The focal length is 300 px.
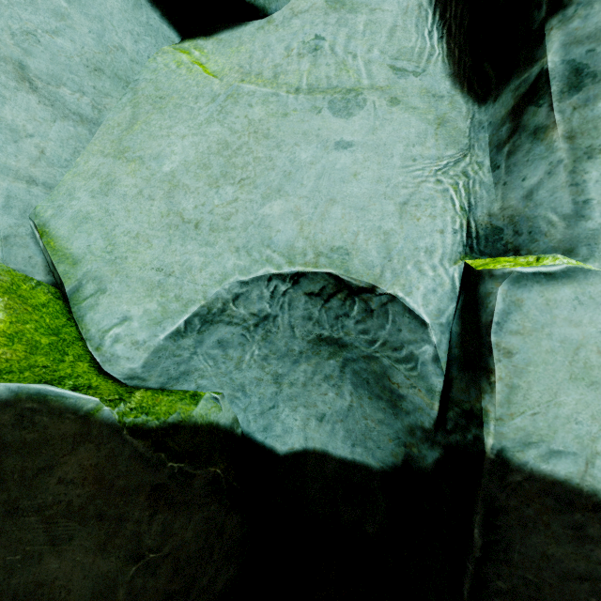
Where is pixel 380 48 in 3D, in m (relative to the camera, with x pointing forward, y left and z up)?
(1.34, -0.36, 1.13)

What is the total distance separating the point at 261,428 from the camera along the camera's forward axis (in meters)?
1.57

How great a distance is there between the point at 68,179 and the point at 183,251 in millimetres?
697

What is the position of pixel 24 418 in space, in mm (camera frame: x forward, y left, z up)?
(1016, 932, -398)

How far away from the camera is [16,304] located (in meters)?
1.25

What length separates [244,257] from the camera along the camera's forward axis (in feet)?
3.93

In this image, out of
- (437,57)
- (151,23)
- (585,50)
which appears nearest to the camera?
(585,50)

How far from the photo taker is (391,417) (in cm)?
132

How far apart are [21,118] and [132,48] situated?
0.61 meters

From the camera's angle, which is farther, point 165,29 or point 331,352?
point 165,29

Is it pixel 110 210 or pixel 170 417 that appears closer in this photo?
pixel 170 417

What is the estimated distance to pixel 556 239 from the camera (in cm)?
92

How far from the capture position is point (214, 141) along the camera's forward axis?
1.32 m

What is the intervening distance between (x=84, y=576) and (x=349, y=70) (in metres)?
2.20

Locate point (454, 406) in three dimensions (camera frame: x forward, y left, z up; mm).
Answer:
(1072, -548, -377)

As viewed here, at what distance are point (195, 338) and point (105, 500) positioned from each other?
0.63 metres

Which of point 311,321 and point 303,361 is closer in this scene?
point 311,321

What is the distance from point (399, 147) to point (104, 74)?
4.61ft

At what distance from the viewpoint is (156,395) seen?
4.04ft

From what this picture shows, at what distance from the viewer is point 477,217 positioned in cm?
109

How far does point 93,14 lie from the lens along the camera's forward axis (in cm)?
135

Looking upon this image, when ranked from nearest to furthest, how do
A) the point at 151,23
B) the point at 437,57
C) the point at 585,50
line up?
the point at 585,50 < the point at 437,57 < the point at 151,23

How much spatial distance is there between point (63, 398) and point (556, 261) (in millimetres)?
1680
